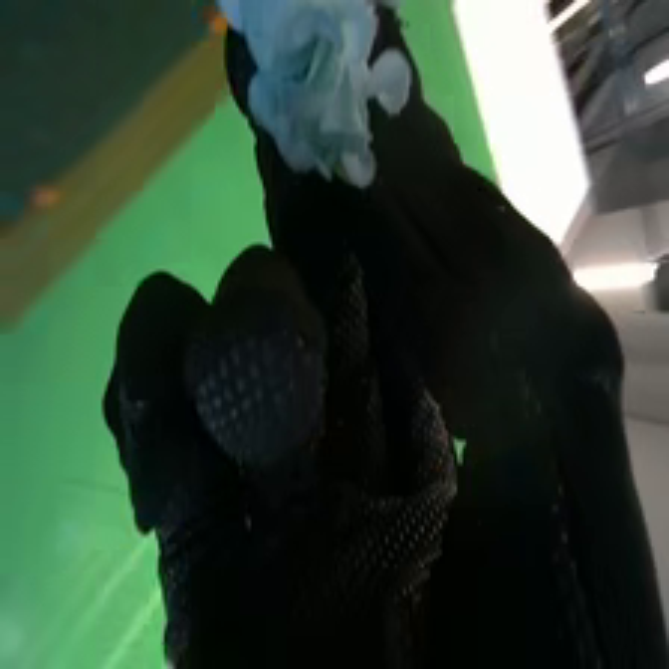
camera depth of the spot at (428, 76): 95.1 centimetres
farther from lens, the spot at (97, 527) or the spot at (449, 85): the spot at (449, 85)
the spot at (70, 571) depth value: 57.7 centimetres
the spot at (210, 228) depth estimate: 68.6 centimetres
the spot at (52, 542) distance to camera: 56.7 centimetres
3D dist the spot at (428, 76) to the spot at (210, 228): 64.8 centimetres
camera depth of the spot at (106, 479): 59.8 centimetres
